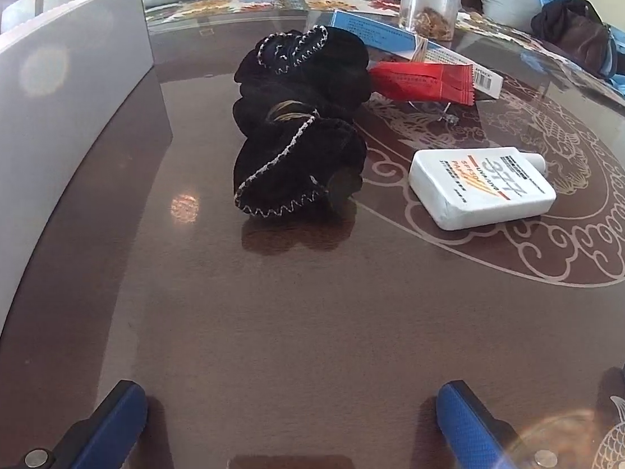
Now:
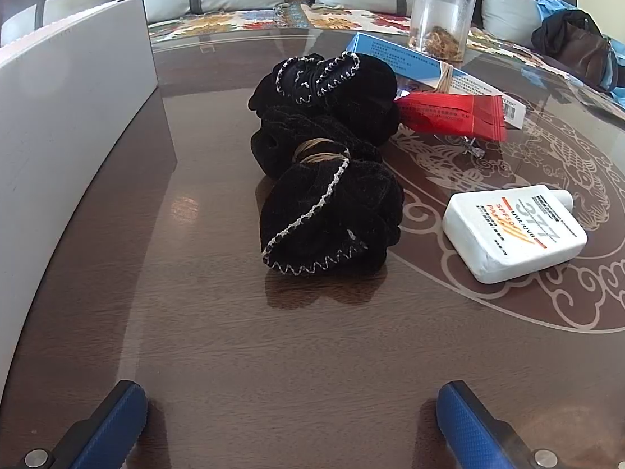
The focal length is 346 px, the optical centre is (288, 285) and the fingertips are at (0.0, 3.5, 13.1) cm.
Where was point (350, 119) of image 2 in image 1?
[325, 87]
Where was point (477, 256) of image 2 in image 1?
[438, 204]
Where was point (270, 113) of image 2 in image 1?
[248, 80]
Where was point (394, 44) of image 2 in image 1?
[376, 22]
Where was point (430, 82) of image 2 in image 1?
[406, 54]
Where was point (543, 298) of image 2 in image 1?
[510, 248]
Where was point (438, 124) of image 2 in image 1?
[408, 90]
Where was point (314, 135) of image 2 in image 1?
[286, 98]
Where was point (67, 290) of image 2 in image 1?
[56, 272]
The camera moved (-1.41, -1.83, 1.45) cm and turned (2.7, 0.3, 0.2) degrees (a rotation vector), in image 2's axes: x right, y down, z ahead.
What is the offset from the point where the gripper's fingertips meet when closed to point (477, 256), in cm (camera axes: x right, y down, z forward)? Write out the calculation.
Same point in image 1: (438, 204)
Lens distortion: too large to triangulate
Estimated depth ≈ 13.6 cm
Right of the camera ≈ 8.3 cm
Down from the camera ≈ -1.3 cm
Offset = (right, down, depth) − fingertips = (8.3, -1.3, 13.6) − (0.0, 3.5, 13.1) = (8.3, -4.8, 0.5) cm
Between the fingers? no
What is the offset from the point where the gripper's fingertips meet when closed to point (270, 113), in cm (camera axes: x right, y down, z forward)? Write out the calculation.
Same point in image 1: (248, 80)
Lens distortion: too large to triangulate
Estimated depth ≈ 15.1 cm
Right of the camera ≈ -0.9 cm
Down from the camera ≈ -8.2 cm
Offset = (right, down, depth) − fingertips = (-0.9, -8.2, 15.1) − (0.0, 3.5, 13.1) = (-0.9, -11.7, 2.0) cm
Between the fingers? no
